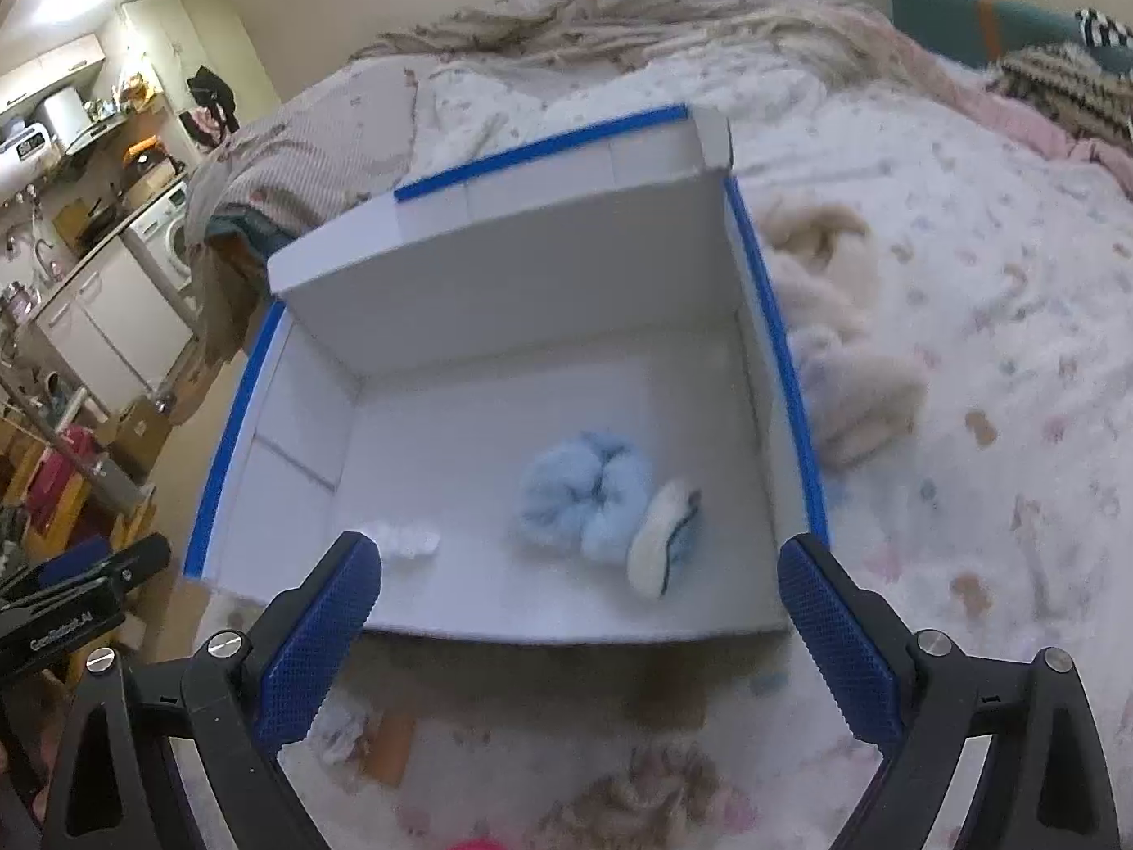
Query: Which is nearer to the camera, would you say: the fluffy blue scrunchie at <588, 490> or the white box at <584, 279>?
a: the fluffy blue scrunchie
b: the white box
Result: a
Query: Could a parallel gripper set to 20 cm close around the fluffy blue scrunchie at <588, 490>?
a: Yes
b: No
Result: a
